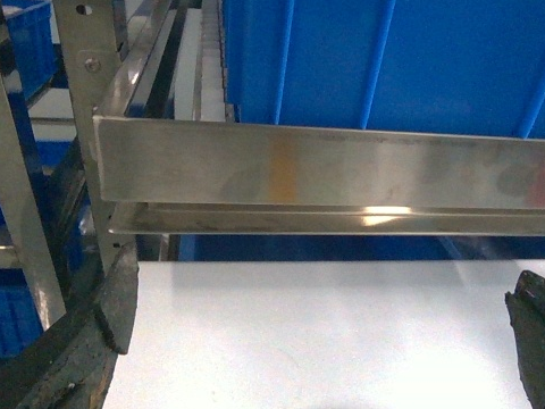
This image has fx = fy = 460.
**Question:** What distance is the spot at pixel 162,150 from the camera at? Roughly is fine.
**Answer:** 33 cm

**Question:** Which one's further back, the spot at pixel 57,5 or the spot at pixel 412,6?
**Answer:** The spot at pixel 57,5

**Question:** quick check: the spot at pixel 249,106 or the spot at pixel 321,325 closer to cam?
**Answer:** The spot at pixel 249,106

